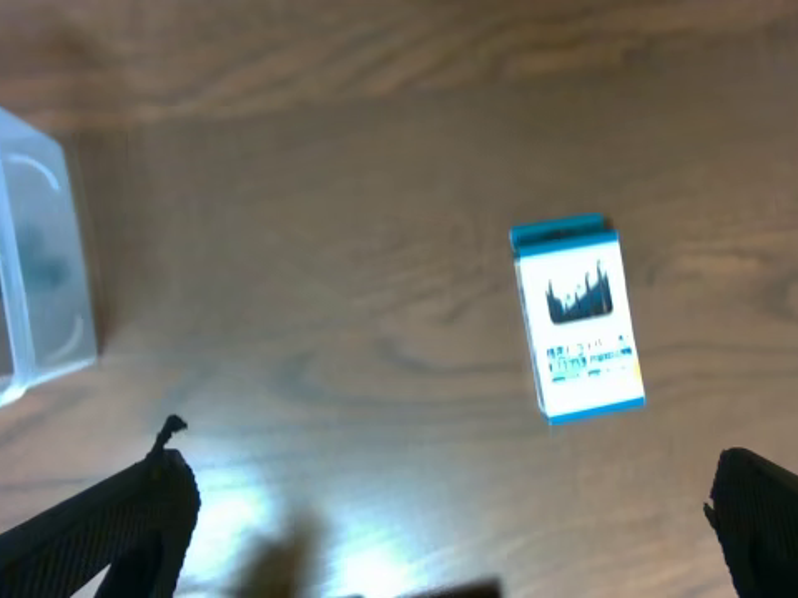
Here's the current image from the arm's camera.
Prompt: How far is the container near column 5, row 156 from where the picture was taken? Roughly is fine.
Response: About 30 cm

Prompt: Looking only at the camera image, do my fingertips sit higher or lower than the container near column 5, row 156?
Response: Lower

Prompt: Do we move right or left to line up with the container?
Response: Left

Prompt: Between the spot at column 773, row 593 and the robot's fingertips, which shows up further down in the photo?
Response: The spot at column 773, row 593

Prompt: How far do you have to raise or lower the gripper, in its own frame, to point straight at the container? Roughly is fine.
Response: Up 2 cm

